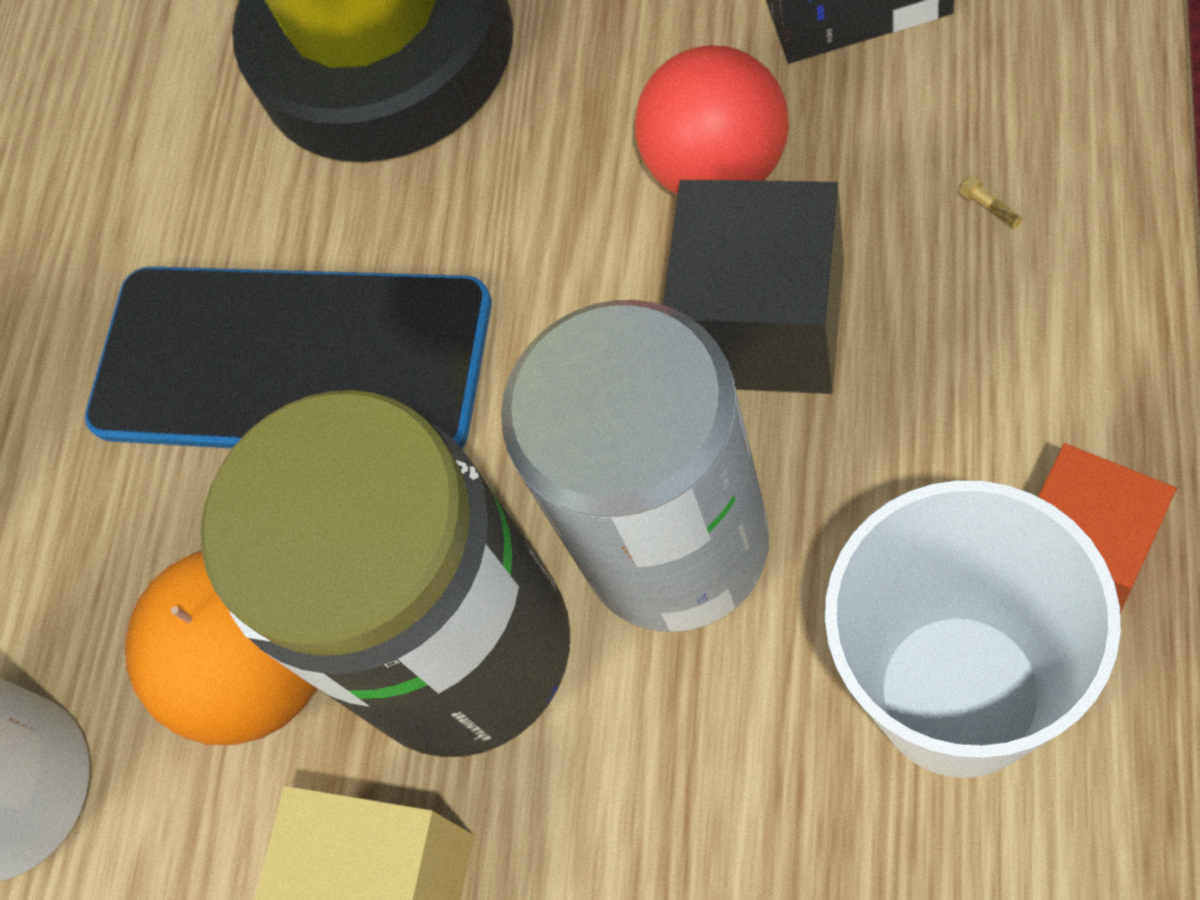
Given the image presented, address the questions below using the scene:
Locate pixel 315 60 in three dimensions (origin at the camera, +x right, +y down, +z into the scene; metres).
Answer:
(-0.112, -0.154, 0.592)

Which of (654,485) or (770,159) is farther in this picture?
(770,159)

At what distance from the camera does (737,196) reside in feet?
1.68

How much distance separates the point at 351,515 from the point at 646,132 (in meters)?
0.21

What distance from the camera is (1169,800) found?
0.46m

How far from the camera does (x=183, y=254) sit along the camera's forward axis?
612 mm

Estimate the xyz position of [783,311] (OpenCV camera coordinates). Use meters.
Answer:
(0.060, -0.045, 0.491)

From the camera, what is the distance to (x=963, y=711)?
0.48 m

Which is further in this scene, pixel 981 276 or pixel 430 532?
pixel 981 276

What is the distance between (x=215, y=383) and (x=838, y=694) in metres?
0.26

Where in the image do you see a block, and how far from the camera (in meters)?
[762,277], 0.497 meters

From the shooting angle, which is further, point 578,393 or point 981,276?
point 981,276

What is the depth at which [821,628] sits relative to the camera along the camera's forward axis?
19.81 inches

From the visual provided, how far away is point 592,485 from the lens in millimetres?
405

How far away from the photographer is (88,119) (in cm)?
65.0

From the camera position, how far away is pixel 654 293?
1.852 feet

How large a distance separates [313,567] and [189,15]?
36.5 centimetres

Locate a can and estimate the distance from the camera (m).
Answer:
[640, 461], 0.405 m

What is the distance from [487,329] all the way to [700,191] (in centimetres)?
10.4
